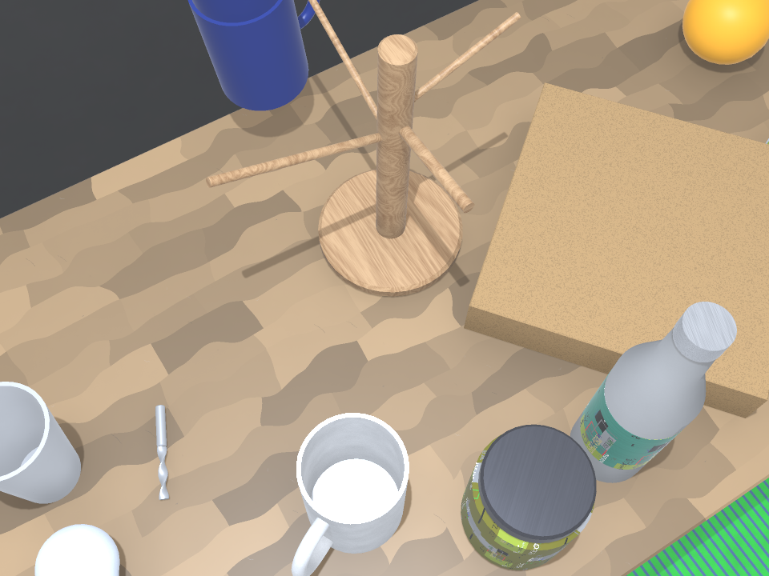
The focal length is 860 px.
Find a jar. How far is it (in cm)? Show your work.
Position in the image: (528, 497)
Endpoints: (482, 452), (571, 541)
Apparent size = sqrt((571 - 482)**2 + (541 - 452)**2) = 126 px
Actual size ~ 8.1 cm
Distance from the camera = focal length * actual size / apparent size = 860 * 8.1 / 126 = 55.3 cm
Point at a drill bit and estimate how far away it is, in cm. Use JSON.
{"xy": [162, 450], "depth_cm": 67.2}
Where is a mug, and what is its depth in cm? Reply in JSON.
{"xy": [349, 486], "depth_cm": 66.3}
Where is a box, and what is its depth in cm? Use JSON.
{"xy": [630, 241], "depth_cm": 71.6}
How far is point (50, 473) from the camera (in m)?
0.604
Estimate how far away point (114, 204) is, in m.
0.778
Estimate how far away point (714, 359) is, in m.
0.486
